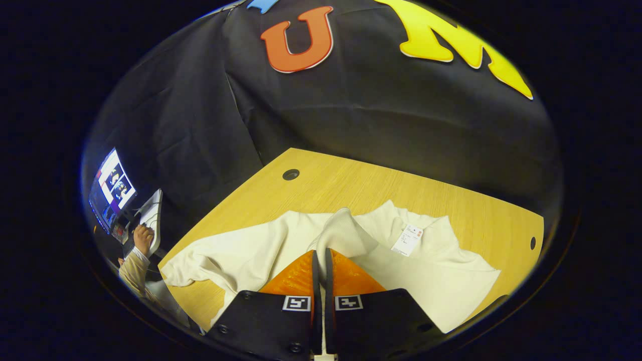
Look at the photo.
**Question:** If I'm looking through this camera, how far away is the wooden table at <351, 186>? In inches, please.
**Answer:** Depth: 16.8 inches.

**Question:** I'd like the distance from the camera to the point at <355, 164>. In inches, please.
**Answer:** 19.8 inches from the camera.

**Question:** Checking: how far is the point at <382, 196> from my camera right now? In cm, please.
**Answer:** Around 37.6 centimeters.

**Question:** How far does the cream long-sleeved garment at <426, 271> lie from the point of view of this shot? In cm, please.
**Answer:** That's 19.5 centimeters.

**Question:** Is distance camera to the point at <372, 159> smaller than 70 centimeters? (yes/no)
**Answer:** yes

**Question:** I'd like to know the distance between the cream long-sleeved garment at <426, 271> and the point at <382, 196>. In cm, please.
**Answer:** About 22.8 centimeters.

